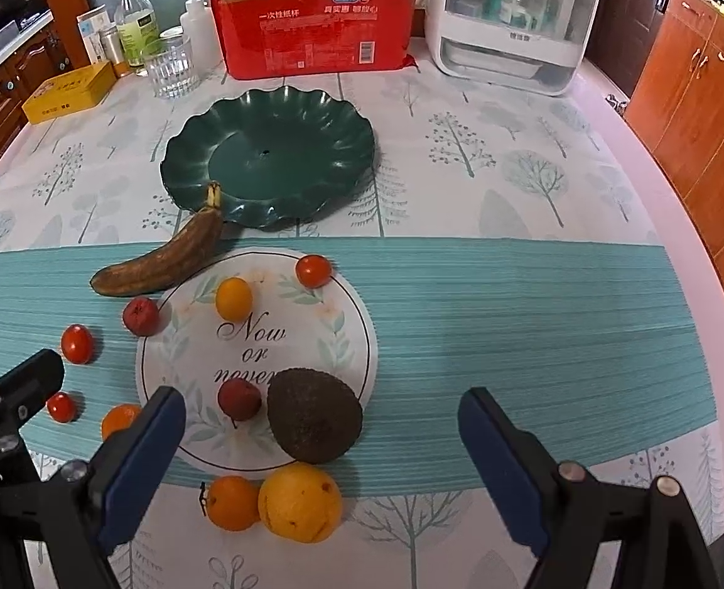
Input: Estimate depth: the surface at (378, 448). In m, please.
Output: 0.269 metres
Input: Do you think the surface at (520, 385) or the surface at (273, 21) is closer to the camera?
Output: The surface at (520, 385)
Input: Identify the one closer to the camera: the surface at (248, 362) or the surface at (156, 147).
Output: The surface at (248, 362)
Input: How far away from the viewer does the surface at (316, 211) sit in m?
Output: 0.345 metres
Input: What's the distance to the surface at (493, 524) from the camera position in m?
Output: 0.241 metres
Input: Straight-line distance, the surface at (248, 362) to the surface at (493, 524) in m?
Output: 0.233 metres
